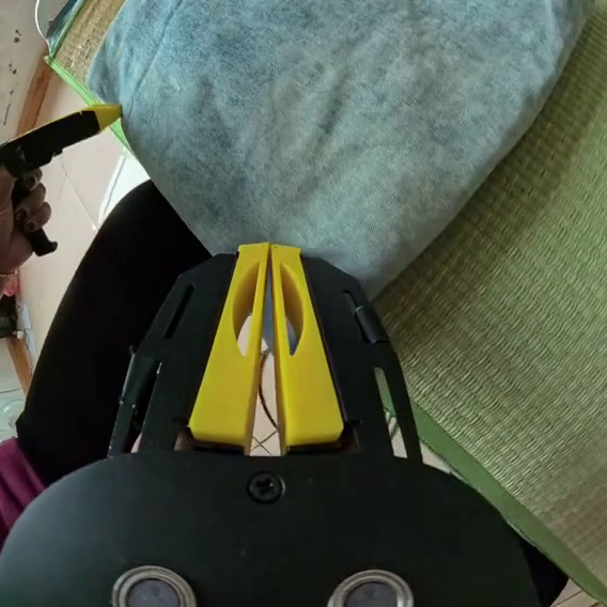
Q: Camera-to-pixel (480, 221) range?
A. 346 mm B. 165 mm C. 726 mm D. 79 mm
A: B
Q: I'd like to know the distance between pixel (41, 375) and pixel (480, 221).
A. 785 mm B. 241 mm C. 435 mm D. 133 mm
A: C
Q: At what distance from the camera does pixel (188, 149) appear?
A. 119 mm B. 193 mm
A: B
Q: What depth does the camera see pixel (271, 9) at?
A. 136 mm B. 76 mm
A: A
Q: Depth estimate for pixel (217, 244), please.
A. 212 mm B. 132 mm
A: A
Q: Pixel (451, 59) — depth?
A. 125 mm B. 59 mm
A: A
Q: What's the distance from my viewpoint to pixel (106, 401)?
A. 248 mm B. 126 mm
A: A
